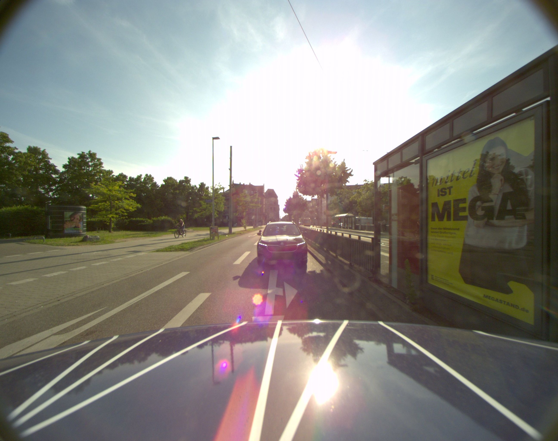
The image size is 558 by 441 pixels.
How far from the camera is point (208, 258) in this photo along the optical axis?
9428 mm

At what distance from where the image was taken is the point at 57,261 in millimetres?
7788

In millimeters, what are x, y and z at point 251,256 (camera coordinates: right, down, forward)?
(-1371, 1631, 9394)

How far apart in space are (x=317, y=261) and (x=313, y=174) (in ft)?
18.0

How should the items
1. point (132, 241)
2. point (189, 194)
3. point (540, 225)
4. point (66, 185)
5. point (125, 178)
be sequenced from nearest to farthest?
point (540, 225) → point (132, 241) → point (66, 185) → point (125, 178) → point (189, 194)

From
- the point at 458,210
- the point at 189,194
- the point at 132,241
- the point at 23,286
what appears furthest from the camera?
the point at 189,194

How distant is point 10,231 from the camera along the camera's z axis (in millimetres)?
16558

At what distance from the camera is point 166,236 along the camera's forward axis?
20.0 meters

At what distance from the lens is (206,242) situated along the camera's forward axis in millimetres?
14979

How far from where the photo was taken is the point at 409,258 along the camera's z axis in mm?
3274

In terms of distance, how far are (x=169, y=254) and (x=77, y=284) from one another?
450 centimetres

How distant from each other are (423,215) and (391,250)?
97cm

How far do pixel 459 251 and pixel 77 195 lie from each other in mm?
47143

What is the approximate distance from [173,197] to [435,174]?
183ft

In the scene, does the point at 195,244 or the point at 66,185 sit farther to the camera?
the point at 66,185

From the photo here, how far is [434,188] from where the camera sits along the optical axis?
2546mm

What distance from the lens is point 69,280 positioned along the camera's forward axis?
18.6ft

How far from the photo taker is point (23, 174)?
98.7 feet

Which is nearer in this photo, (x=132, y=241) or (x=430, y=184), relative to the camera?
(x=430, y=184)

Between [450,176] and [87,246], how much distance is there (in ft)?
54.5

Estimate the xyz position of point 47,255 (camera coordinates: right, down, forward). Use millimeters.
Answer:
(-10400, 1484, 8777)

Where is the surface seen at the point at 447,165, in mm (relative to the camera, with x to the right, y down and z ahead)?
(2022, -689, 2369)

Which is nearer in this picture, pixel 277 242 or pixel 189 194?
pixel 277 242
